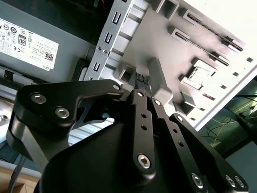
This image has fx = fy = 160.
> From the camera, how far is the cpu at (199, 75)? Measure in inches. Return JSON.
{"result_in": 14.1}
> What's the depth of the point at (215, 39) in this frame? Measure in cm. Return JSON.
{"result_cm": 32.8}
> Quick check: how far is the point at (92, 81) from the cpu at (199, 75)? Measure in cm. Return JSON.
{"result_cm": 31.5}
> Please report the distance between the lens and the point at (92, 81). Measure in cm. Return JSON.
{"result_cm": 10.8}
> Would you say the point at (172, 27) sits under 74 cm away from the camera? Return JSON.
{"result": true}
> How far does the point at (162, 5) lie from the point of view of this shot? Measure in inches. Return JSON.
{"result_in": 11.6}
